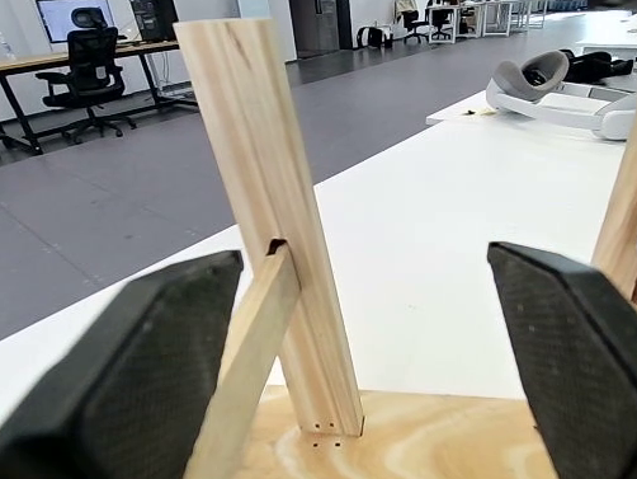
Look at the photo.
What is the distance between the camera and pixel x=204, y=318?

8 centimetres.

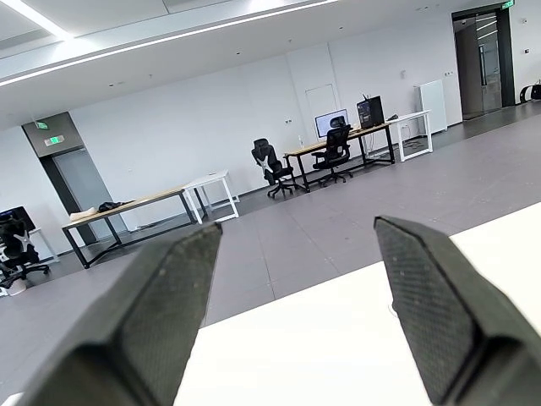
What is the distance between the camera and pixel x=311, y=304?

45 centimetres.

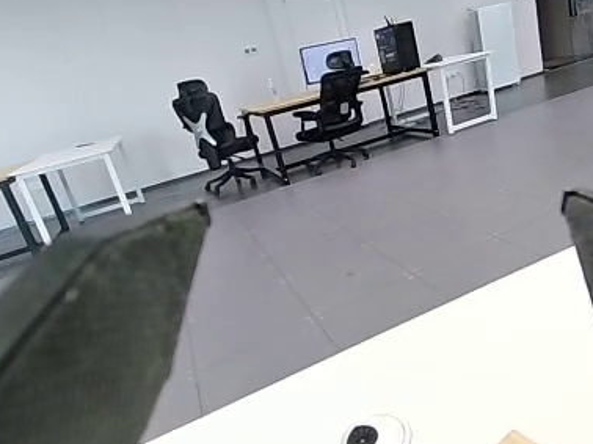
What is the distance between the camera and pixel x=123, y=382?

7 centimetres.

